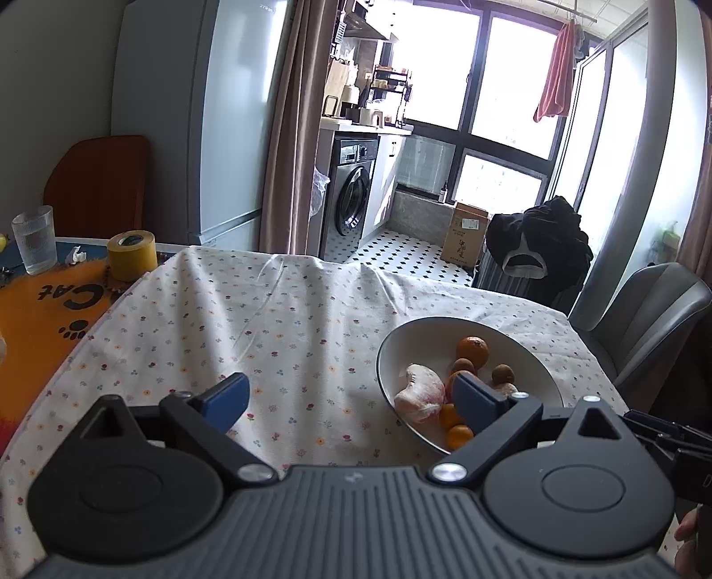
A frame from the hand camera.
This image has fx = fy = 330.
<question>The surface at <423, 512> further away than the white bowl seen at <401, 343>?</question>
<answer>no</answer>
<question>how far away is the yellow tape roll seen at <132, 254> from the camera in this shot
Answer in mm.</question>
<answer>Maybe 387 millimeters.</answer>
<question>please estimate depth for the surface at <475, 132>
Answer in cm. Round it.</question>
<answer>The camera is 235 centimeters from the surface at <475, 132>.</answer>
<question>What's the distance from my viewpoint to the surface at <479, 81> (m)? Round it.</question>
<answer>It's roughly 2.11 meters from the lens.</answer>
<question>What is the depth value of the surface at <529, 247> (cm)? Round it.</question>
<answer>I'd estimate 111 centimeters.</answer>
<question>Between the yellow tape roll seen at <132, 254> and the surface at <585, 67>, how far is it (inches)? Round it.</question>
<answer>Roughly 109 inches.</answer>
